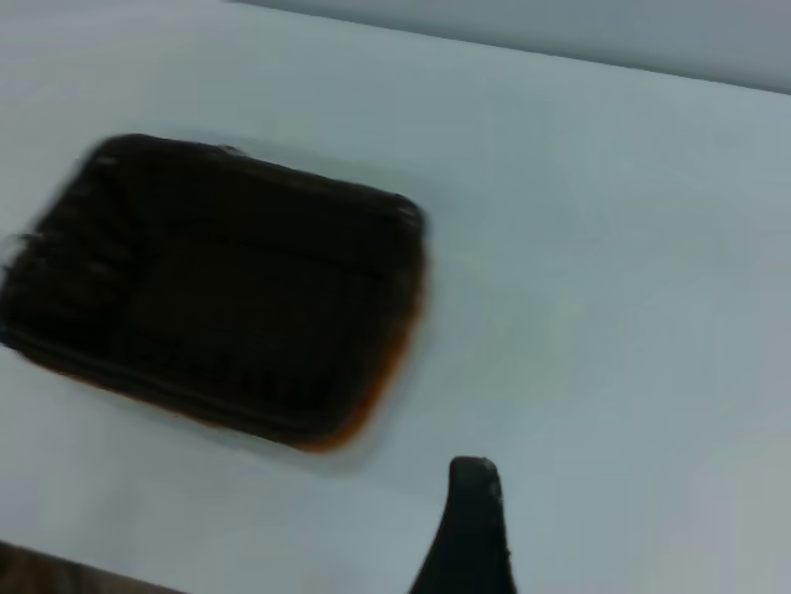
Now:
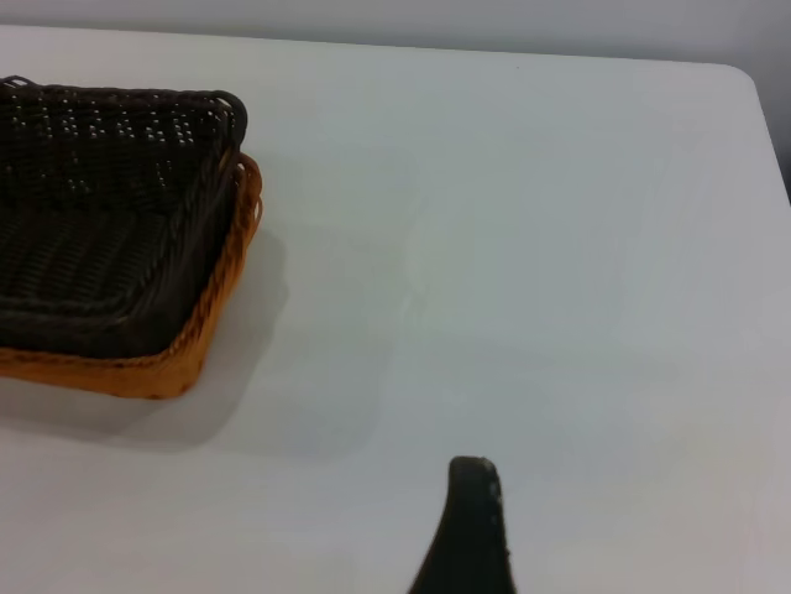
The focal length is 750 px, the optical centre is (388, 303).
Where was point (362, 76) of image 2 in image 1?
[526, 105]
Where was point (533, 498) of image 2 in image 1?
[627, 570]
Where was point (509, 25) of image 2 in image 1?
[685, 52]
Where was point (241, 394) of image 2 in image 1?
[392, 436]
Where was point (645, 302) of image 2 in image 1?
[765, 396]
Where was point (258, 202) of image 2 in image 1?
[422, 284]
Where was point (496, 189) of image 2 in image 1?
[641, 254]
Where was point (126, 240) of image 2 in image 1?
[304, 281]
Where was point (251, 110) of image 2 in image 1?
[417, 139]
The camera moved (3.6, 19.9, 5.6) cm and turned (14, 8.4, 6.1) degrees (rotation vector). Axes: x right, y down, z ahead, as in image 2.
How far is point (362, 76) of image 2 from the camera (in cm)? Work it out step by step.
In image 1: (526, 105)
Lens distortion: small
Without the rotation = (526, 105) rotated by (-14, -8.4, -6.1) degrees = (400, 287)
Parallax in y = 287 - 76 = 211 px
Pixels from centre = 287 - 303 = -16 px
Depth = (focal length × move down - pixels from centre × move ahead) / parallax = (750 × 19.9 - (-16) × 5.6) / 211 = (14925 - (-89.6)) / 211 = 15014.6 / 211 = 71.2 cm
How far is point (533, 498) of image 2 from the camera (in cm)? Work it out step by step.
In image 1: (627, 570)
Lens distortion: small
Without the rotation = (627, 570) rotated by (-14, -8.4, -6.1) degrees = (571, 759)
Parallax in y = 759 - 498 = 261 px
Pixels from centre = 759 - 303 = 456 px
Depth = (focal length × move down - pixels from centre × move ahead) / parallax = (750 × 19.9 - 456 × 5.6) / 261 = (14925 - 2553.6) / 261 = 12371.4 / 261 = 47.4 cm
